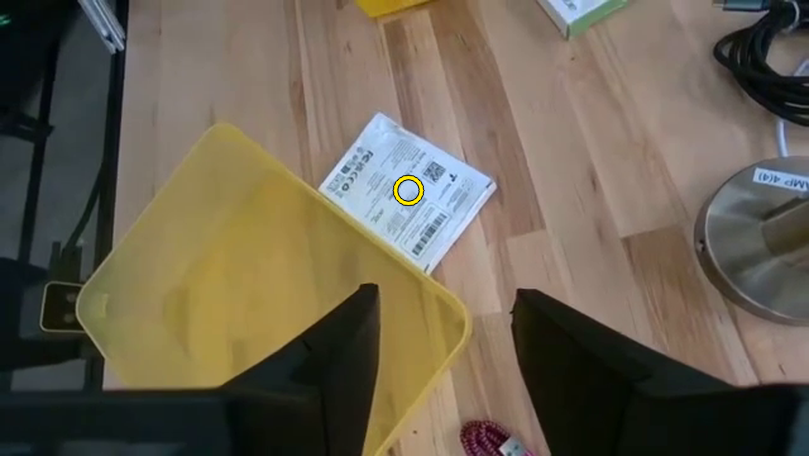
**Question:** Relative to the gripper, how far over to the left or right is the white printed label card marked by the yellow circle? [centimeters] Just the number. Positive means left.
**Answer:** +1.4

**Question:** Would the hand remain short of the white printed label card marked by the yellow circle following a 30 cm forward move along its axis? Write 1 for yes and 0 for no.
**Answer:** 0

